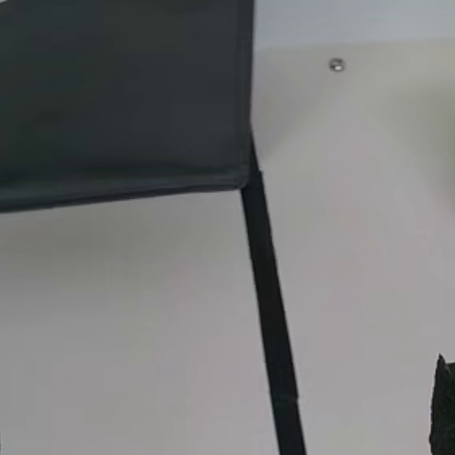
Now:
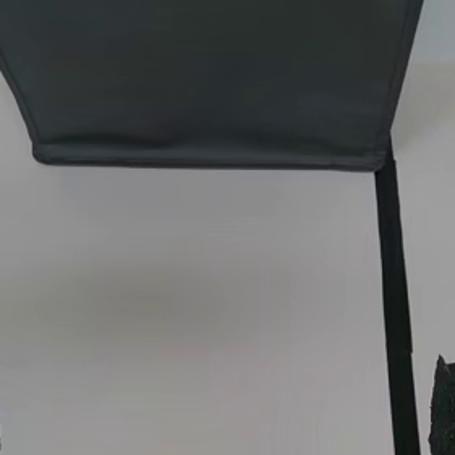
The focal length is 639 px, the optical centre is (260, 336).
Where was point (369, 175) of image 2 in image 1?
[235, 193]
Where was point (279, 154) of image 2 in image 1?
[129, 182]
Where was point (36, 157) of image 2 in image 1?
out of view
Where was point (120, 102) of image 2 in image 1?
out of view
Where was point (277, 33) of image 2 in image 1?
[91, 64]
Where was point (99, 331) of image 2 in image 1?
out of view
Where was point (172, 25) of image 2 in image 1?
out of view
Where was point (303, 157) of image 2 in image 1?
[157, 182]
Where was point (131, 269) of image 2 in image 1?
out of view
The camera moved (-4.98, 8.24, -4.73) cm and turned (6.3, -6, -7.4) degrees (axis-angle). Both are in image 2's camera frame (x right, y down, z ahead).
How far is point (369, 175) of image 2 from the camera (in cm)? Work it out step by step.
In image 1: (235, 193)
Lens distortion: small
Without the rotation = (235, 193) rotated by (-6.3, 6, 7.4) degrees = (316, 267)
Disparity in y = 267 - 175 = 92 px
Pixels from centre = 267 - 336 = -69 px
Depth = (focal length * move down - pixels from centre * move ahead) / disparity = (639 * 8.24 - (-69) * (-4.73)) / 92 = (5265.36 - 326.37) / 92 = 4938.99 / 92 = 53.7 cm
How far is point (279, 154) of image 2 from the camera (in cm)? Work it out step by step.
In image 1: (129, 182)
Lens distortion: small
Without the rotation = (129, 182) rotated by (-6.3, 6, 7.4) degrees = (215, 246)
Disparity in y = 246 - 154 = 92 px
Pixels from centre = 246 - 336 = -90 px
Depth = (focal length * move down - pixels from centre * move ahead) / disparity = (639 * 8.24 - (-90) * (-4.73)) / 92 = (5265.36 - 425.7) / 92 = 4839.66 / 92 = 52.6 cm
